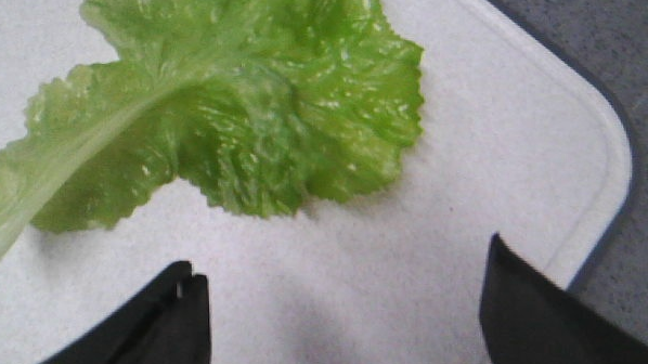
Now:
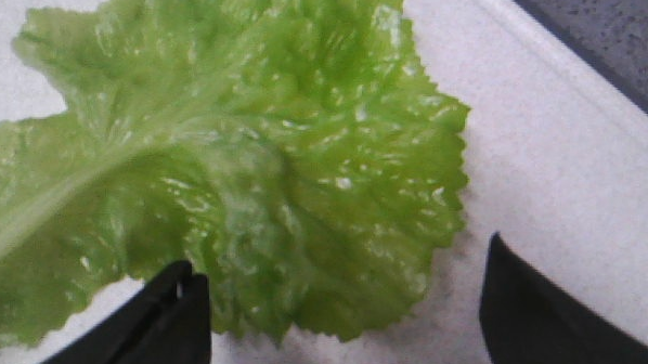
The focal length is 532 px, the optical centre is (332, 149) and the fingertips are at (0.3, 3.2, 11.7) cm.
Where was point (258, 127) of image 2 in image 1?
[269, 66]
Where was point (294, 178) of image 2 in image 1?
[298, 101]
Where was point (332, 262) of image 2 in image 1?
[329, 156]
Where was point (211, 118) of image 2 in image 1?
[234, 60]
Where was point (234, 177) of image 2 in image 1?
[257, 96]
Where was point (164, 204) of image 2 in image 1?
[201, 125]
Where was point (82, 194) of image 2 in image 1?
[142, 116]
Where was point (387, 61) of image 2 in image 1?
[361, 19]
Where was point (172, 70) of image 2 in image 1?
[200, 28]
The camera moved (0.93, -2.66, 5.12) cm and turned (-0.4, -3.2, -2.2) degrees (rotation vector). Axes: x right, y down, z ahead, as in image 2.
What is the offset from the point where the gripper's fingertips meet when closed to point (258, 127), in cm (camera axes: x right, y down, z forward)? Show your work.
Same point in image 1: (269, 66)
Lens distortion: small
Without the rotation = (269, 66) rotated by (0.4, 3.2, 2.2) degrees = (302, 61)
Parallax in y = 61 - 127 = -66 px
Pixels from centre = 61 - 149 = -88 px
Depth = (focal length · move down - pixels from centre · move ahead) / parallax = (532 · (-2.66) - (-88) · 5.12) / (-66) = (-1415.12 - (-450.56)) / (-66) = -964.56 / (-66) = 14.6 cm
Right of the camera = (x - centre x) · depth / focal length = (258 - 332) · 14.6 / 532 = -2.0 cm
Down from the camera = (y - centre y) · depth / focal length = (127 - 149) · 14.6 / 532 = -0.6 cm
From the fingertips = (right, down, depth) - fingertips = (-2.0, -0.6, 14.6) - (0.3, 3.2, 11.7) = (-2.3, -3.8, 2.9) cm
Between the fingers? no
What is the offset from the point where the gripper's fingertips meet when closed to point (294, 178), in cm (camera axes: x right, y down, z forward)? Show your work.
Same point in image 1: (298, 101)
Lens distortion: small
Without the rotation = (298, 101) rotated by (0.4, 3.2, 2.2) degrees = (330, 97)
Parallax in y = 97 - 178 = -81 px
Pixels from centre = 97 - 149 = -52 px
Depth = (focal length · move down - pixels from centre · move ahead) / parallax = (532 · (-2.66) - (-52) · 5.12) / (-81) = (-1415.12 - (-266.24)) / (-81) = -1148.88 / (-81) = 14.2 cm
Right of the camera = (x - centre x) · depth / focal length = (294 - 332) · 14.2 / 532 = -1.0 cm
Down from the camera = (y - centre y) · depth / focal length = (178 - 149) · 14.2 / 532 = 0.8 cm
From the fingertips = (right, down, depth) - fingertips = (-1.0, 0.8, 14.2) - (0.3, 3.2, 11.7) = (-1.3, -2.4, 2.5) cm
Between the fingers? no
